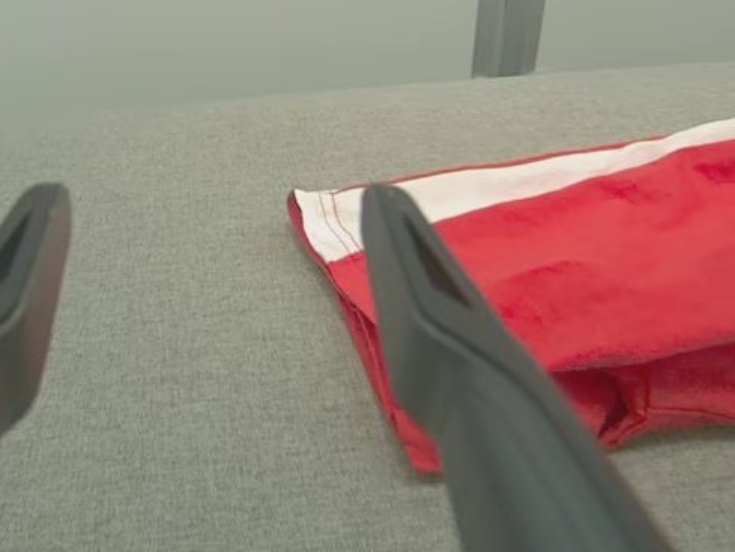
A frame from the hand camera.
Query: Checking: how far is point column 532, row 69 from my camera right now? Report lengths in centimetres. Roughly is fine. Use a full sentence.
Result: In this image, the depth of point column 532, row 69 is roughly 88cm.
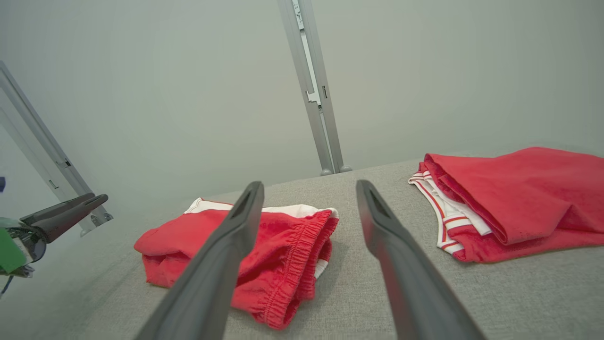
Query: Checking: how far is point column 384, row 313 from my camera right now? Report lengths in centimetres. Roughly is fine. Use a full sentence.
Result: In this image, the depth of point column 384, row 313 is roughly 20cm.
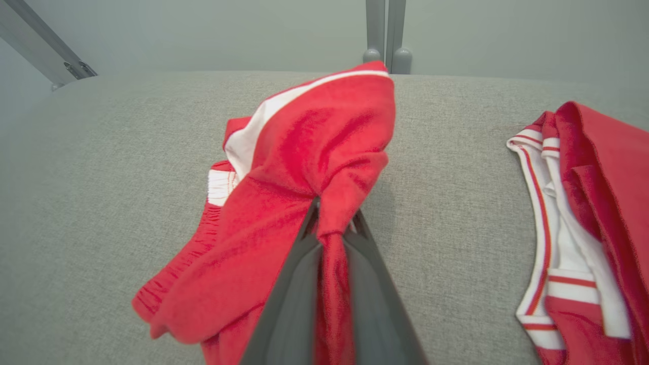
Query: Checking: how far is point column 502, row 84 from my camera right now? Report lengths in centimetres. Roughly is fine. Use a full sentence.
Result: In this image, the depth of point column 502, row 84 is roughly 27cm.
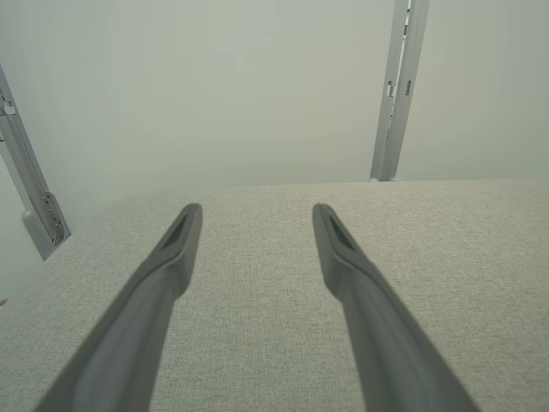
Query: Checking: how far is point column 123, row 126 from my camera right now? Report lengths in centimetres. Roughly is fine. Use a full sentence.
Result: In this image, the depth of point column 123, row 126 is roughly 71cm.
